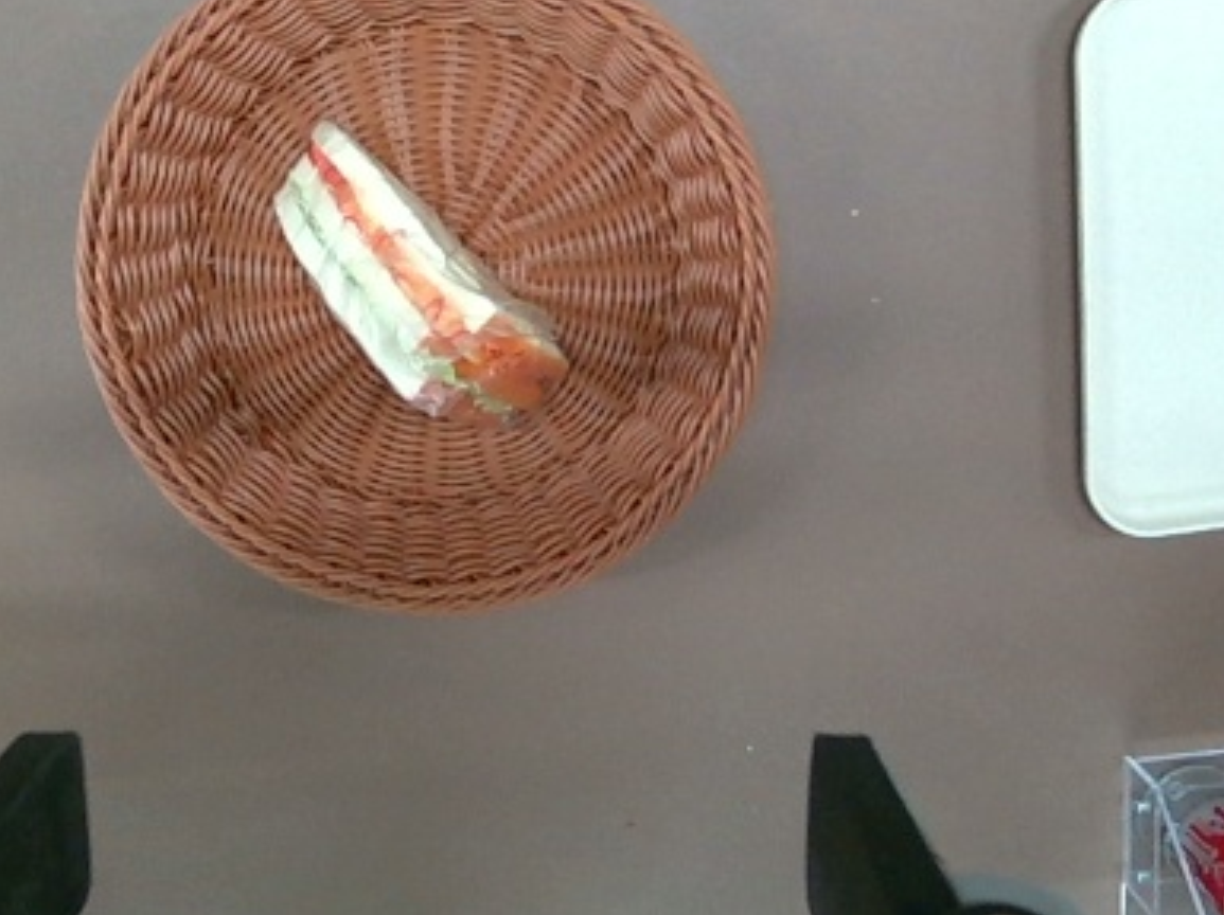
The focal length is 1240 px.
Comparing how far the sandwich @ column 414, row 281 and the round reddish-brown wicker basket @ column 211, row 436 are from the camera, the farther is the round reddish-brown wicker basket.
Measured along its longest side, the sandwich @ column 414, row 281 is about 141 millimetres.
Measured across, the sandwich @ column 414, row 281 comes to 55 millimetres.
